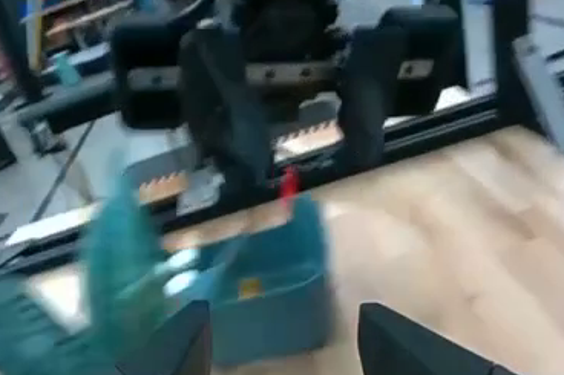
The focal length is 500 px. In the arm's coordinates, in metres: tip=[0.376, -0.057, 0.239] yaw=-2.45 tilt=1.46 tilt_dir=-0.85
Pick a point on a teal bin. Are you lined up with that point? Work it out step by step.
Teal bin: at (256, 262)
Where the gripper would land if it went straight down: below the image
Error right in the image ~ -0.048 m
Error up in the image ~ 0.356 m
Image right, in the arm's axes = (cos(yaw), sin(yaw)) = (cos(-2.45), sin(-2.45)) = (-0.770, -0.638)
Image up, in the arm's axes = (-sin(yaw), cos(yaw)) = (0.638, -0.770)
Move = error right * image right + error up * image up = -0.048 * (-0.770, -0.638) + 0.356 * (0.638, -0.770) = (0.264, -0.243) m
New position = tip + move = (0.376, -0.057) + (0.264, -0.243) = (0.640, -0.300) m
Length of the move = sqrt(0.264**2 + (-0.243)**2) = 0.359 m
Lined up (within 0.02 m)? 0.359 >= 0.02, so no
